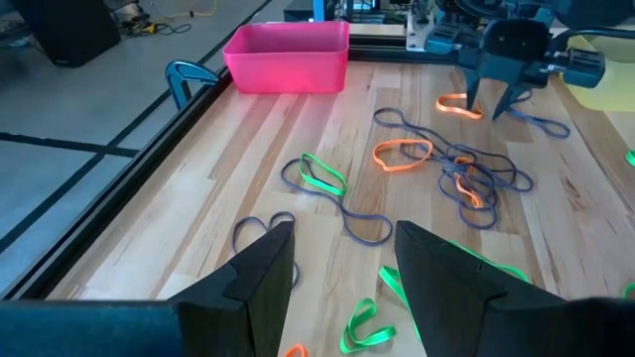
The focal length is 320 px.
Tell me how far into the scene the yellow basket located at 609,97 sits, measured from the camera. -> The camera is 40.3 cm from the yellow basket located at 609,97.
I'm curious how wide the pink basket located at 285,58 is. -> About 17.5 cm.
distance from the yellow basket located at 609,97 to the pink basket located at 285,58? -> Roughly 42.4 cm.
